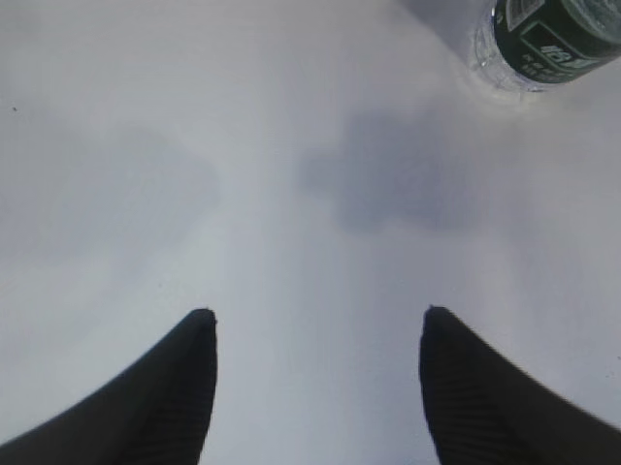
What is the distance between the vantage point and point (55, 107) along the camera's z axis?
25.0 cm

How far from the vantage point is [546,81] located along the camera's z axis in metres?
0.237

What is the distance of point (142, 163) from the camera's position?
0.253m

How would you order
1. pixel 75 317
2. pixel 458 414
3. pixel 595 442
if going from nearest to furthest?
1. pixel 595 442
2. pixel 458 414
3. pixel 75 317

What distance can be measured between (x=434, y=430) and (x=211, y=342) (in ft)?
0.181

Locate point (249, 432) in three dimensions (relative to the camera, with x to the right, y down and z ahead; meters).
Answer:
(-0.033, 0.115, 0.256)

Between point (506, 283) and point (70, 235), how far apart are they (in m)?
0.236

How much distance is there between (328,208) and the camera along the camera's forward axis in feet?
0.854

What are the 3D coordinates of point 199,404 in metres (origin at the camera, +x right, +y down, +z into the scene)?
(-0.024, 0.040, 0.103)

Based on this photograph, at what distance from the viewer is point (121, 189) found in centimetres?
25.3

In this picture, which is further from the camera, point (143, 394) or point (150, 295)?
point (150, 295)

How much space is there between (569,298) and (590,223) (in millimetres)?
44

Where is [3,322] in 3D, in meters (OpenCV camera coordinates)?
(-0.158, 0.054, 0.248)

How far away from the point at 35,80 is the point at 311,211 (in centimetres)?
15.9

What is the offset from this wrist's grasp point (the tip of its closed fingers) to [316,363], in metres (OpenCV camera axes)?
(0.001, 0.048, 0.139)

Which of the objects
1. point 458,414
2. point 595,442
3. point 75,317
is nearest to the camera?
point 595,442

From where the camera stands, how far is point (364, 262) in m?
0.262

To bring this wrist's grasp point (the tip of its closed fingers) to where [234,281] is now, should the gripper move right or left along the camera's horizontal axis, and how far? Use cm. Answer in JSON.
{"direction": "left", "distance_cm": 4.3}

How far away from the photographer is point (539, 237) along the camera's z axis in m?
0.269

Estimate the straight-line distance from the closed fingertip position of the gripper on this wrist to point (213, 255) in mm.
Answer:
146

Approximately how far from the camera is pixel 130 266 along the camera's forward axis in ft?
0.829

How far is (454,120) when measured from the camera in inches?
10.46

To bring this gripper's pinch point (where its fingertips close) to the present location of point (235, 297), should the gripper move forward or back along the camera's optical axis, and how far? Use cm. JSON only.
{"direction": "forward", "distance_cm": 13.6}

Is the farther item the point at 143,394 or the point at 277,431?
the point at 277,431

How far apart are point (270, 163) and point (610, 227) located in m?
0.195

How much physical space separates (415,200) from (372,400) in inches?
4.43
